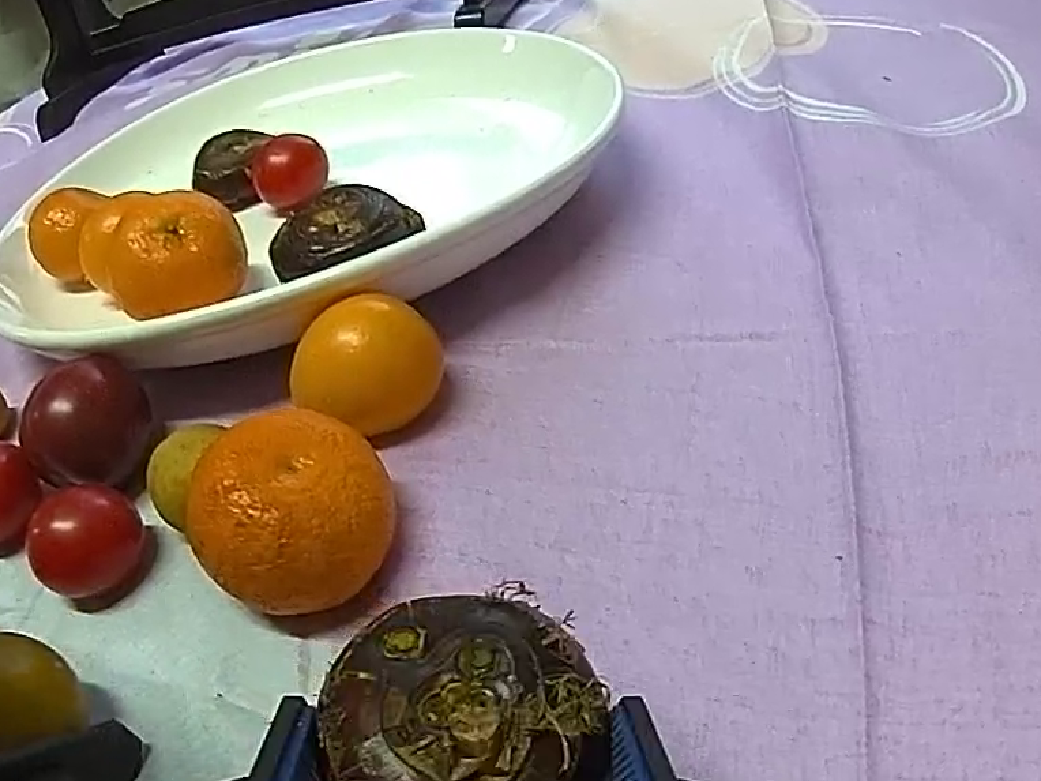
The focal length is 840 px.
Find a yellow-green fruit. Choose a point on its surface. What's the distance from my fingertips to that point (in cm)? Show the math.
Where the fingertips would meet: at (472, 738), depth: about 12.9 cm
Yellow-green fruit: at (176, 455), depth: about 19.2 cm
Ahead = object depth - fingertip depth = 19.2 - 12.9 = 6.3 cm
Right of the fingertips: about -7.0 cm
Down from the fingertips: about -4.9 cm
Straight-line distance = sqrt(ahead^2 + right^2 + down^2) = sqrt(6.3^2 + (-7.0)^2 + (-4.9)^2) = 10.6 cm
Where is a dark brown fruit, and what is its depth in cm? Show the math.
Pixel: (463, 732)
Edge pixels: (321, 742), (608, 728)
Size in the image = sqrt((608 - 321)^2 + (742 - 728)^2) = 287 px
Physical size: about 3.9 cm
Distance from the camera = focal length * physical size / size in the image = 840 * 3.9 / 287 = 11.4 cm
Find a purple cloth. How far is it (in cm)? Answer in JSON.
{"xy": [949, 412], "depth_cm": 17.8}
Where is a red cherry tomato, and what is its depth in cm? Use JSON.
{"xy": [86, 534], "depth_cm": 18.6}
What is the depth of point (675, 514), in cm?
17.8
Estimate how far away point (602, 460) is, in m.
0.19
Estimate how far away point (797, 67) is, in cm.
31.7
